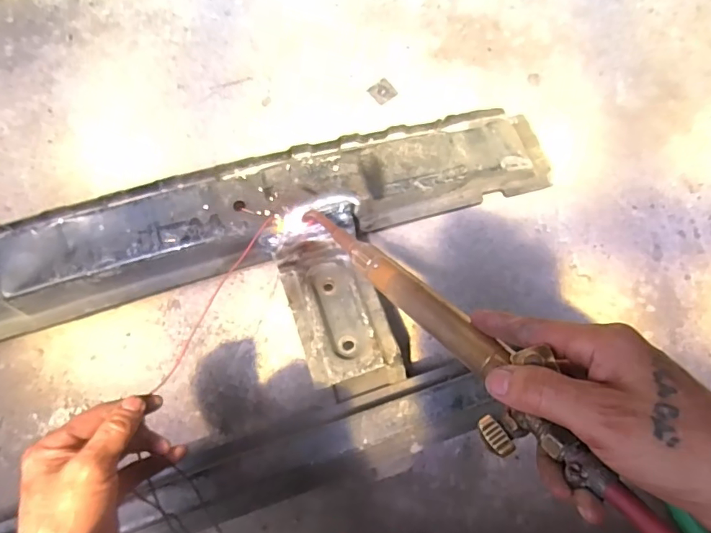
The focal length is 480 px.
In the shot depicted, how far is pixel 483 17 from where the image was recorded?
72.7 cm

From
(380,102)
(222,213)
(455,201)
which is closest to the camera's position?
(222,213)

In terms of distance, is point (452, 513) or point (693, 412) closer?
point (693, 412)

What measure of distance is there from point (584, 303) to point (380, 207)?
11.30 inches

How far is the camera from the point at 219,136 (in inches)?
26.39

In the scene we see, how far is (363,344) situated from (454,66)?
0.447m

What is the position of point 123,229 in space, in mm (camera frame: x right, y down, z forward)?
(-245, -39, 506)

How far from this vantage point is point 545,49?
710 mm

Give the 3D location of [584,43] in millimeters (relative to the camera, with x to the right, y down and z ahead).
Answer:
(343, -335, 715)

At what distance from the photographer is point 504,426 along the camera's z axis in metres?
0.276

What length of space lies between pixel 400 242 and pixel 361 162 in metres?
0.124

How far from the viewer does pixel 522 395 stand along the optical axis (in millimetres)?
242

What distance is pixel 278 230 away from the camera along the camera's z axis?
1.707 ft

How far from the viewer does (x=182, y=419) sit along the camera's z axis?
55.2cm

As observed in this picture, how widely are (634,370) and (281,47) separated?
0.658m

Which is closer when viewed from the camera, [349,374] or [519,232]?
[349,374]

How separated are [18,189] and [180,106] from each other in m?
0.241

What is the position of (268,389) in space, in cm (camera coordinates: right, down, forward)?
(-10.3, 14.6, 56.7)

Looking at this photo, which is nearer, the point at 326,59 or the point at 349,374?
the point at 349,374

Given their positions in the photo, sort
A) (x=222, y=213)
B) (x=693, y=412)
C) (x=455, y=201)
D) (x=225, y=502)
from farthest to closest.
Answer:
(x=455, y=201) > (x=222, y=213) > (x=225, y=502) > (x=693, y=412)

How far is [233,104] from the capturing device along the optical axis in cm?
68.6

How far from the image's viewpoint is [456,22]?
0.722 meters

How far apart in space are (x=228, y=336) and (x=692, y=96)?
72.7 cm
